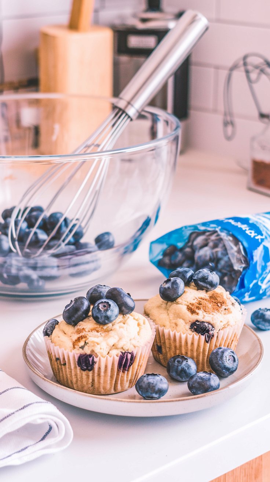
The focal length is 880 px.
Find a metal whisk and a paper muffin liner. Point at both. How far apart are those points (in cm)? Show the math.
Metal whisk: at (104, 141), depth ≈ 73.4 cm
Paper muffin liner: at (99, 368), depth ≈ 55.6 cm
Difference in the image plane ≈ 16.3 cm
Depth difference = 73.4 − 55.6 = 17.8 cm
Distance = √(difference in the image plane² + depth difference²) = √(16.3² + 17.8²) = 24.1 cm
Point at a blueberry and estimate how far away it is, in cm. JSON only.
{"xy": [152, 386], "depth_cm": 54.8}
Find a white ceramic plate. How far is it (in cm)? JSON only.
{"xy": [130, 396], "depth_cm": 56.5}
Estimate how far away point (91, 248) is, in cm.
71.4
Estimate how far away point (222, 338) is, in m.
0.597
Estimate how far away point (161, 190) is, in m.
0.757
